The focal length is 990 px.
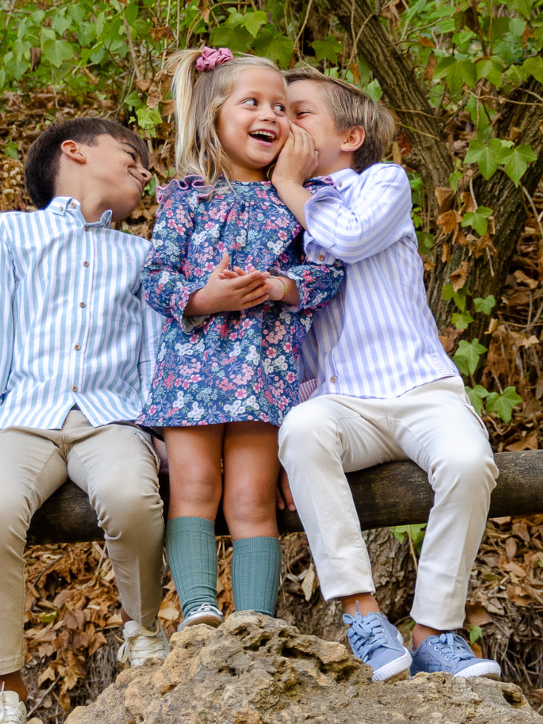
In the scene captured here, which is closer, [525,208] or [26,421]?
[26,421]

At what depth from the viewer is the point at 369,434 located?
244cm

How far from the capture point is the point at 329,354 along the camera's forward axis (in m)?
2.63

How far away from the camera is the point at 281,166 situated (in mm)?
2680

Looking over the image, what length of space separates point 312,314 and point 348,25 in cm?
154

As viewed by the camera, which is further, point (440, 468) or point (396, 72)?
point (396, 72)

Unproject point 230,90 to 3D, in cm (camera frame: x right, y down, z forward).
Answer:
(-11, -76, 273)

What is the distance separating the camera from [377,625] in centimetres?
217

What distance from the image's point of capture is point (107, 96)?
17.4 feet

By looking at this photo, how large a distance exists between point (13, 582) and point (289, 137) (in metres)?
1.37

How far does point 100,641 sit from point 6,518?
5.30 feet

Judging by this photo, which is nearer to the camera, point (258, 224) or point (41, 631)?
point (258, 224)

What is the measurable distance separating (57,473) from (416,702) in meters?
1.08

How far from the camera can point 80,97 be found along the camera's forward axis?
5335 mm

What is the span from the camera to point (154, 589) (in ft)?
8.01

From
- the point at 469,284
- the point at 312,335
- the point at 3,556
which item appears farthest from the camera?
the point at 469,284

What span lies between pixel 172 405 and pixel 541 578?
1953 millimetres

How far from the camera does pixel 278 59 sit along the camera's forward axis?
3459mm

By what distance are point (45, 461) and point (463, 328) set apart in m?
1.74

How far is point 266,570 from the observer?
92.0 inches

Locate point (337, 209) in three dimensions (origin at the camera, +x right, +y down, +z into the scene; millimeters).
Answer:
(173, -401, 2582)

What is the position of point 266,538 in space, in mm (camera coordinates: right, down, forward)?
(-13, 415, 2370)

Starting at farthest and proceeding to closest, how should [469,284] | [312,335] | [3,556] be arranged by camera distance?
[469,284], [312,335], [3,556]
